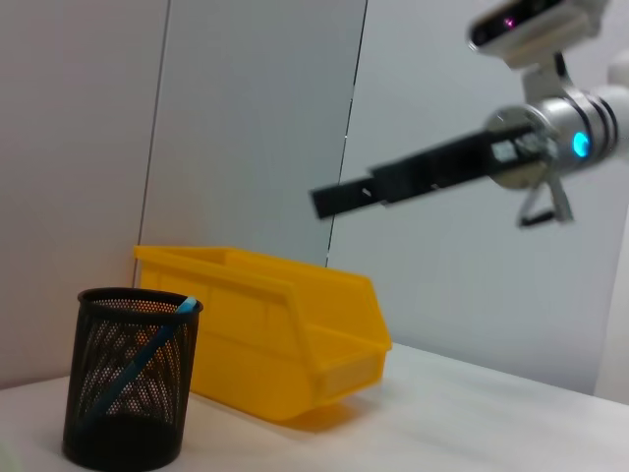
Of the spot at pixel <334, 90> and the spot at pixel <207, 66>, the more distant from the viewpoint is the spot at pixel <334, 90>.
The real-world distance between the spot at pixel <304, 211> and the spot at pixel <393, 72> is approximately 252 millimetres.
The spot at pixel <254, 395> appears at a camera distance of 503 millimetres.
